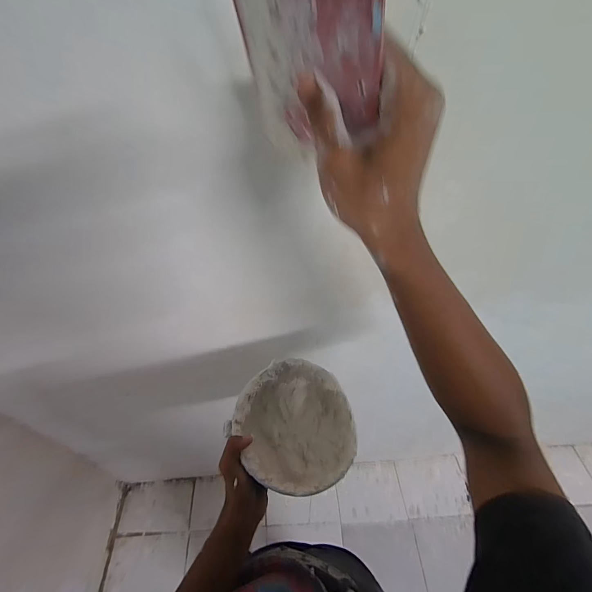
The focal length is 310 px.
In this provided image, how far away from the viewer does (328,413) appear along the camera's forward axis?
20.84 inches

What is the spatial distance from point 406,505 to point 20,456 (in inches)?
52.68

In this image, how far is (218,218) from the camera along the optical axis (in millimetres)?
392

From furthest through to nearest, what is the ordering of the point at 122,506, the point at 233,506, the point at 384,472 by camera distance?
1. the point at 384,472
2. the point at 122,506
3. the point at 233,506

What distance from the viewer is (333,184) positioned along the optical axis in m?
0.190

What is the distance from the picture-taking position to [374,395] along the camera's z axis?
4.701ft

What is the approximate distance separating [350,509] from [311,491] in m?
1.081

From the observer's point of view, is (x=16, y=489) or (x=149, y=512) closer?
(x=16, y=489)

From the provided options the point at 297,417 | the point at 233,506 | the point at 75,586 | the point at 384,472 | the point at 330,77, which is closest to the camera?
the point at 330,77

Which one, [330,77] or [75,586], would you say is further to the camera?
[75,586]

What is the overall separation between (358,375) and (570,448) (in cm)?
105.4

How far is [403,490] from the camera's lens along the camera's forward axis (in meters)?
1.300

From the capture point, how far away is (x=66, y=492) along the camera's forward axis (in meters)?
0.867

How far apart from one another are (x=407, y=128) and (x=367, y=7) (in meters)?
0.056

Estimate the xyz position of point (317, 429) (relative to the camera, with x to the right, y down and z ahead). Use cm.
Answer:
(3.7, 22.4, 51.3)

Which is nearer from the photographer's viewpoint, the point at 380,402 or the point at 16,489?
the point at 16,489

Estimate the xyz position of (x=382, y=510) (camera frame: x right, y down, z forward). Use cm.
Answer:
(35.9, 89.1, 126.7)

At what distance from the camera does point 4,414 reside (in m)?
0.682

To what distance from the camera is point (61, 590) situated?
84.7 centimetres

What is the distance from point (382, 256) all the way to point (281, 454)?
0.391 meters

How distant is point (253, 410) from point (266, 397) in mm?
33

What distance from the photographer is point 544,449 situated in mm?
1464

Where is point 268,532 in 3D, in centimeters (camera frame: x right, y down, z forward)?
(-10.6, 92.5, 119.1)
